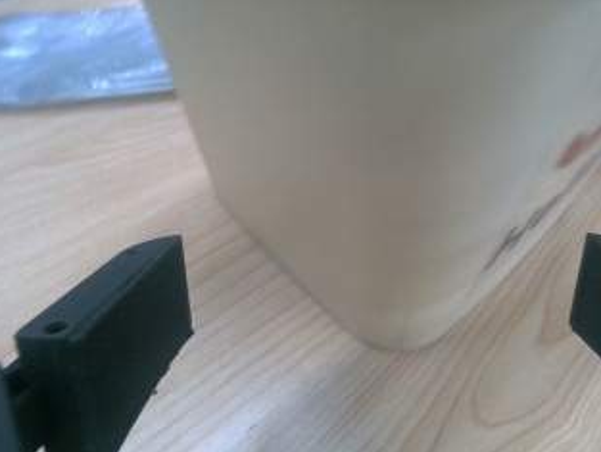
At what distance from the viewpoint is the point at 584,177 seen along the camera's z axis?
0.20 metres

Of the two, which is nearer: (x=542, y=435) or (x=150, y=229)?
(x=542, y=435)

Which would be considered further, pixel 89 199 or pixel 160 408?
pixel 89 199

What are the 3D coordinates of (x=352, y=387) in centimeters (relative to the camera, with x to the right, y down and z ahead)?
(1.9, 5.8, 14.8)

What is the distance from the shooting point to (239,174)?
0.15 meters

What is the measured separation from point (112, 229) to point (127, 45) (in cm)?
17.3

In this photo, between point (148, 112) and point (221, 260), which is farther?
point (148, 112)

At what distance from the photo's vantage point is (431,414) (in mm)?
140

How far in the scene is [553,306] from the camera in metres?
0.16

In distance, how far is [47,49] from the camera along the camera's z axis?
1.011 feet

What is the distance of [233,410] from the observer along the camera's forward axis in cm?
14.7

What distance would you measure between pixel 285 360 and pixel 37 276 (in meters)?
0.12

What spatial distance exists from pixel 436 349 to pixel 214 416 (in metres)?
0.08

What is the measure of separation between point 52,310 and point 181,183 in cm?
15.7

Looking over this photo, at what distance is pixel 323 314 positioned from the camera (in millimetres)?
168

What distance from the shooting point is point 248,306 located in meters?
0.17

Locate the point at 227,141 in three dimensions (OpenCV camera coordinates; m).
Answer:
(-0.025, -0.029, 0.146)
